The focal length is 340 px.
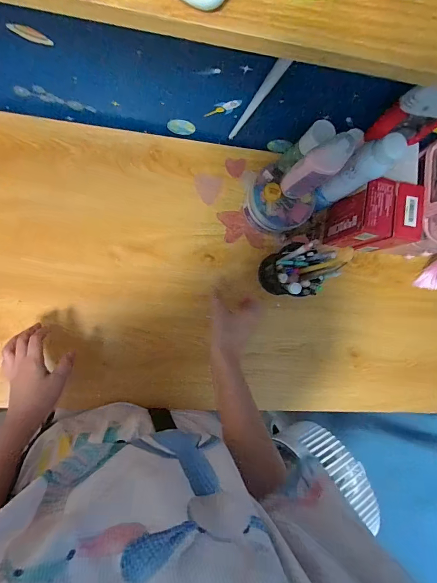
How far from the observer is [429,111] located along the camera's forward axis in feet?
1.572

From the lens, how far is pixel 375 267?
2.424ft

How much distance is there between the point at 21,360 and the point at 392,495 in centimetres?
85.2

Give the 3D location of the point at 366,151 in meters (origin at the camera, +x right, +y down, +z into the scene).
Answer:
(0.212, -0.200, 0.481)

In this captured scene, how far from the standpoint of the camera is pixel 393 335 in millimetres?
818

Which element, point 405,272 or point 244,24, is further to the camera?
point 405,272

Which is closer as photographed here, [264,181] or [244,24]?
[244,24]

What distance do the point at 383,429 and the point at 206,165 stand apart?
748 mm

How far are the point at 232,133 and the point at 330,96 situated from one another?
0.568ft

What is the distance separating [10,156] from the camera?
615 millimetres

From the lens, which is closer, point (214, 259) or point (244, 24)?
point (244, 24)

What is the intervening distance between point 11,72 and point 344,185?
0.552 metres

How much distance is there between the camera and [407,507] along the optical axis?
758 mm

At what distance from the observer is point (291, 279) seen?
21.70 inches

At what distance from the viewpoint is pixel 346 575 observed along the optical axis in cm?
20.7

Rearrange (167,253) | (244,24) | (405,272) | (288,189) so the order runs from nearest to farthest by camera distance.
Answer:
(244,24) → (288,189) → (167,253) → (405,272)

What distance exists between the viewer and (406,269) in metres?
0.751

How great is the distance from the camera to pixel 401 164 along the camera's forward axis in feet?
2.149

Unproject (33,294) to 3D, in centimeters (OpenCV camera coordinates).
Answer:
(-33.2, 0.5, 59.9)

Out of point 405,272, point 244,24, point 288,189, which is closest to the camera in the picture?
point 244,24

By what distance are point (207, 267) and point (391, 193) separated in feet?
1.131

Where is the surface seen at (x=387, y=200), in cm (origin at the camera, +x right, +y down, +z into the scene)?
(28.5, -15.3, 56.6)

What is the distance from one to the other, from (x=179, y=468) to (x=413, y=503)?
73.6cm
